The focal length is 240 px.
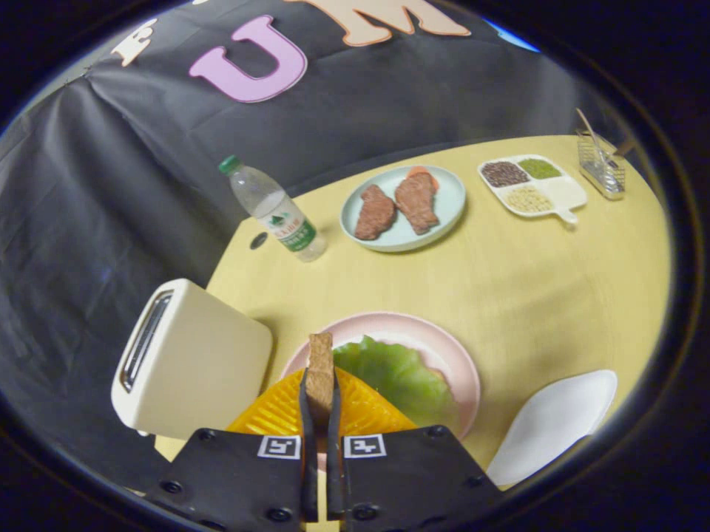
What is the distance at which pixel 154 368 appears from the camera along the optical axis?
5.97 inches

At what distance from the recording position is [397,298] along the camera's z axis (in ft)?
0.945

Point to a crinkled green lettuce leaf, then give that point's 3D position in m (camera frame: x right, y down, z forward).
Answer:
[398, 377], at (0.042, 0.115, 0.197)

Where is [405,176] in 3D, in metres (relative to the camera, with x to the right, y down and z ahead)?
(0.097, -0.186, 0.412)

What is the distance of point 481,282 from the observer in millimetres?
249

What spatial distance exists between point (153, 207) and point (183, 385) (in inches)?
25.29

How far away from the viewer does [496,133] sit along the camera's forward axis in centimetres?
43.2

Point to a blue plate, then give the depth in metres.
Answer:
[446,210], 0.334 metres

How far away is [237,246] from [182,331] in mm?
435

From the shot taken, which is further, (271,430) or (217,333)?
(217,333)

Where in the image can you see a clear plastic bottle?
[276, 210]

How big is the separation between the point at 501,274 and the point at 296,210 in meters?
0.301

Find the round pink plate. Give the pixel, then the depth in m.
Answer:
[460, 366], 0.191 m

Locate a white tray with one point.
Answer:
[553, 425]

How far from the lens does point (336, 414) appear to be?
86mm

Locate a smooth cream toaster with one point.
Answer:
(191, 362)

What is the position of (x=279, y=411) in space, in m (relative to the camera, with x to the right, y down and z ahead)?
(-0.031, 0.073, 0.084)

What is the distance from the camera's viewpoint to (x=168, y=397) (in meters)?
0.151

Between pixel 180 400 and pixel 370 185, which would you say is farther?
pixel 370 185

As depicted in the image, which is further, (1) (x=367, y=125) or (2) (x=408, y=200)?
(1) (x=367, y=125)

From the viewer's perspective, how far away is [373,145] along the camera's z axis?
0.552 metres

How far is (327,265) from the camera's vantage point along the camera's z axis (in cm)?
38.2

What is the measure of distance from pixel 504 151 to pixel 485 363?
440mm
